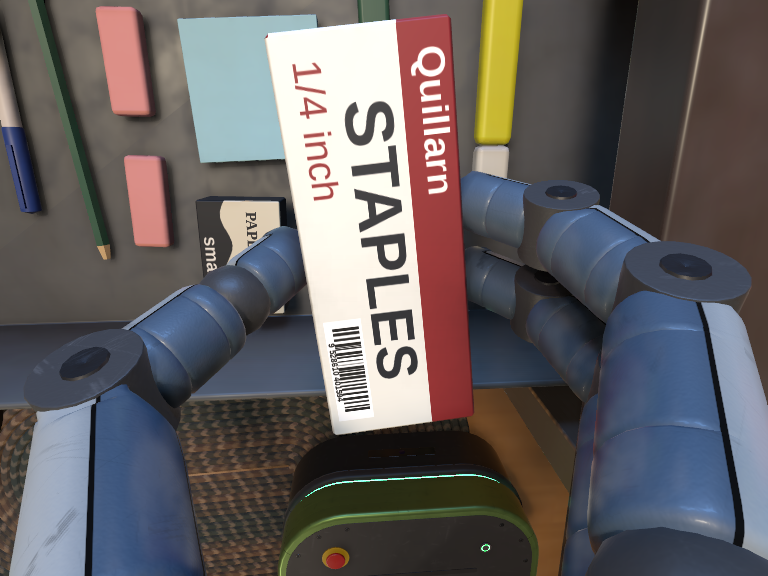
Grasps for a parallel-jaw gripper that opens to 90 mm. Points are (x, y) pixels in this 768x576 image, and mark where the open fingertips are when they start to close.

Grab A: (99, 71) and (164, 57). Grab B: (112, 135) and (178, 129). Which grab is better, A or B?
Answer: A

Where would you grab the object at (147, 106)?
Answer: [[92, 63], [170, 64]]

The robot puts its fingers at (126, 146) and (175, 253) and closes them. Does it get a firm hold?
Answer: Yes

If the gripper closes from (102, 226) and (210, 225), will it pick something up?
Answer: No

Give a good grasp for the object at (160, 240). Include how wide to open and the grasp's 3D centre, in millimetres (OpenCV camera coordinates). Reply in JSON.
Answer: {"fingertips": [[117, 200], [189, 201]], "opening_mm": 44, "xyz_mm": [-143, -54, 271]}

